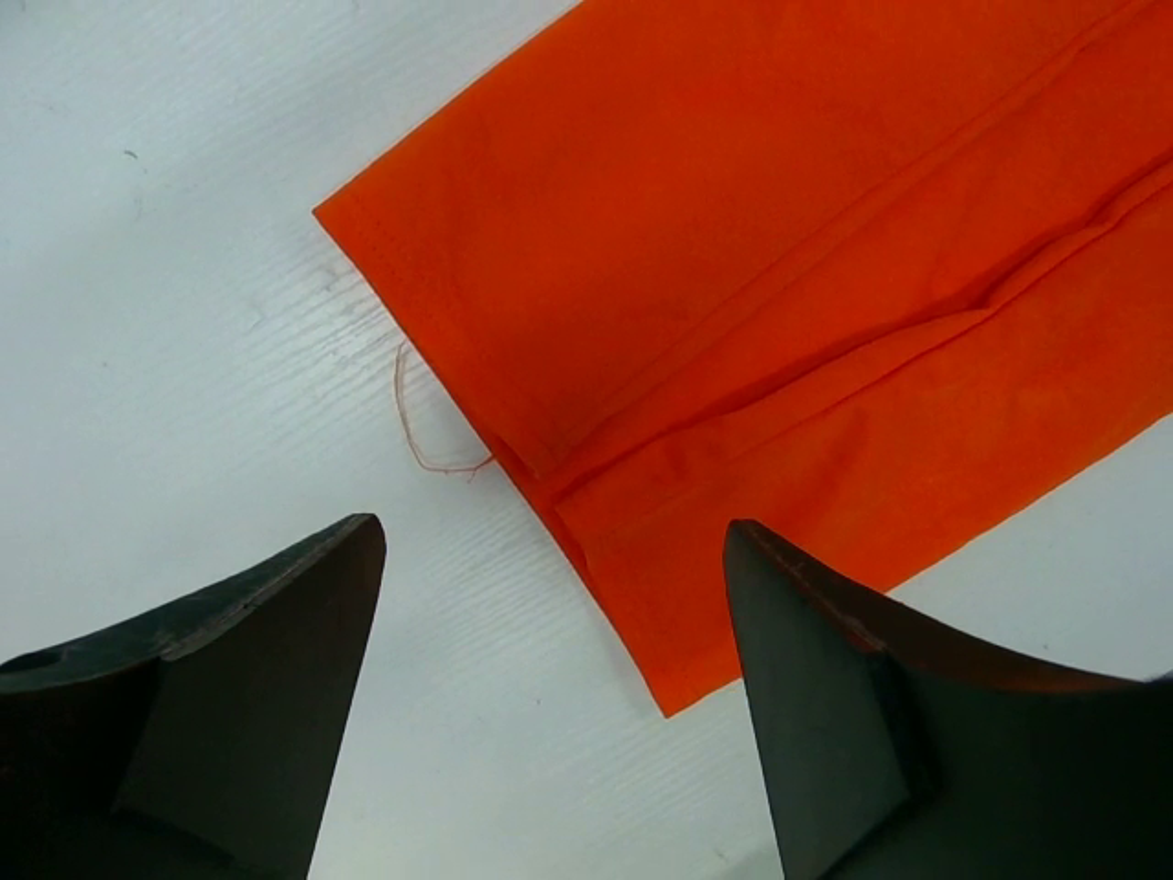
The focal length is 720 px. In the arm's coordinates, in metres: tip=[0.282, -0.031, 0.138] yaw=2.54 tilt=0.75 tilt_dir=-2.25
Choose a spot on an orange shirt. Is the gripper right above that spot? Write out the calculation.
Orange shirt: pixel (789, 275)
Going straight down, the gripper lands at: (541, 456)
Offset right in the image ≈ 0.090 m
Offset up in the image ≈ 0.065 m
Image right, in the arm's axes = (cos(yaw), sin(yaw)) = (cos(2.54), sin(2.54)) = (-0.824, 0.566)
Image up, in the arm's axes = (-sin(yaw), cos(yaw)) = (-0.566, -0.824)
Move = offset right * image right + offset up * image up = 0.090 * (-0.824, 0.566) + 0.065 * (-0.566, -0.824) = (-0.111, -0.003) m
Target = tip + move = (0.282, -0.031) + (-0.111, -0.003) = (0.171, -0.034) m
Length of the move = sqrt((-0.111)^2 + (-0.003)^2) = 0.111 m
Lined up (within 0.02 m)? 0.111 >= 0.02, so no
